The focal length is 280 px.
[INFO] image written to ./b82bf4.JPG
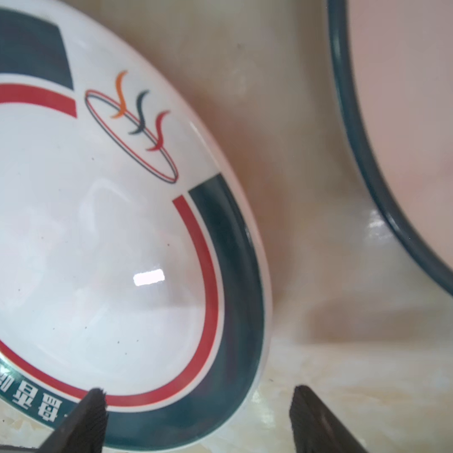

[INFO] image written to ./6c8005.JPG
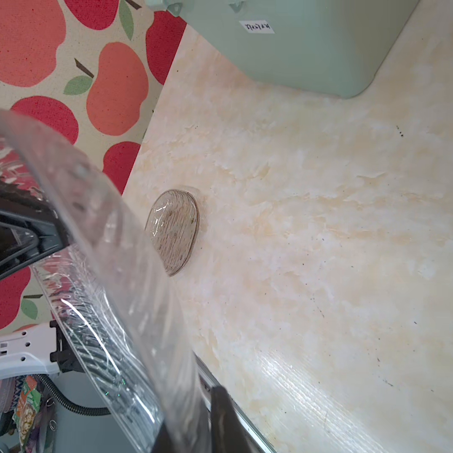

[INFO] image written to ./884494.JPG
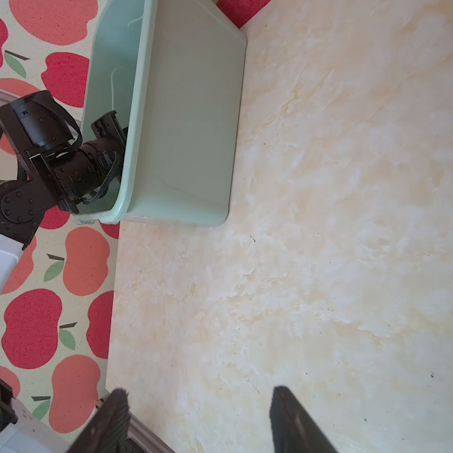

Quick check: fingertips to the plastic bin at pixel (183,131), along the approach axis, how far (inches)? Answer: That'd be 13.8 inches.
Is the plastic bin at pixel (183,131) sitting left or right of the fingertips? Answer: Going by the photo, left.
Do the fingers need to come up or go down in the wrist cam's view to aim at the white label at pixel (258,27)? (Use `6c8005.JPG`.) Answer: It has to go up to point at the white label at pixel (258,27).
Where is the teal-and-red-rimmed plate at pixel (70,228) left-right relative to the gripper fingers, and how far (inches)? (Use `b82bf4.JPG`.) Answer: Something like 1.8 inches to the left.
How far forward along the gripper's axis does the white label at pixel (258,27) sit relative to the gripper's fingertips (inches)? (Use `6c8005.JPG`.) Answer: 10.7 inches forward.
